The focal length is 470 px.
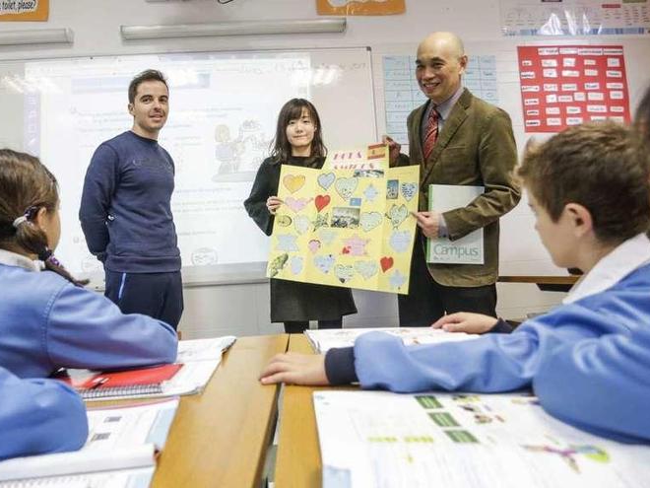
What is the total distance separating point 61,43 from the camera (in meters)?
2.63

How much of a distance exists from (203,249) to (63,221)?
2.64 ft

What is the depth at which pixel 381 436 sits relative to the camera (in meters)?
0.52

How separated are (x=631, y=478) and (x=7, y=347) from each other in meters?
0.85

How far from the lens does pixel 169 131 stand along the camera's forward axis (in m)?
2.66

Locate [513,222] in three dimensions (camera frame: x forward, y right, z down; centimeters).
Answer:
(287, 111, -13)

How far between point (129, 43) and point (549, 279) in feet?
8.34

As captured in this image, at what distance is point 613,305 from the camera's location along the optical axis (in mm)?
698

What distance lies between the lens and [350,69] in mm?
2760

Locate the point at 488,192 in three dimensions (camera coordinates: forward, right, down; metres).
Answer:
(1.92, 0.65, -0.20)

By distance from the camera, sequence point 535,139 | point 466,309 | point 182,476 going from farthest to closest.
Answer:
1. point 466,309
2. point 535,139
3. point 182,476

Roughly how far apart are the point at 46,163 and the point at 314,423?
263 centimetres

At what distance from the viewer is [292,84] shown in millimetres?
2737

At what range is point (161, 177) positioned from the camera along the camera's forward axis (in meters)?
2.10

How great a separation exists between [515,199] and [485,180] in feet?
0.45

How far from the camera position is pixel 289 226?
206cm

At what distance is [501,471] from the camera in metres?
0.44

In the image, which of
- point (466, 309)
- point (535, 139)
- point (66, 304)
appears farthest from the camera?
point (466, 309)

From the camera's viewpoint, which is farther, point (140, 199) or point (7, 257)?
point (140, 199)

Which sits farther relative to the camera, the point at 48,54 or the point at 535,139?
the point at 48,54

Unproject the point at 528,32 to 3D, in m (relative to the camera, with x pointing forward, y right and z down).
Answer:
(2.93, 1.23, -1.28)

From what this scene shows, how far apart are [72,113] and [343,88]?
1558 mm

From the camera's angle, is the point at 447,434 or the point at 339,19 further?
the point at 339,19
